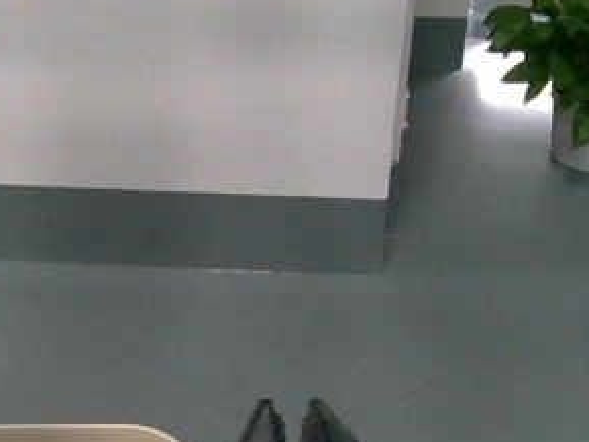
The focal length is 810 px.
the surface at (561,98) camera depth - 1.324m
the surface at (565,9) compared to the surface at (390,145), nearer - The surface at (390,145)
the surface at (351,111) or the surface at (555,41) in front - The surface at (351,111)
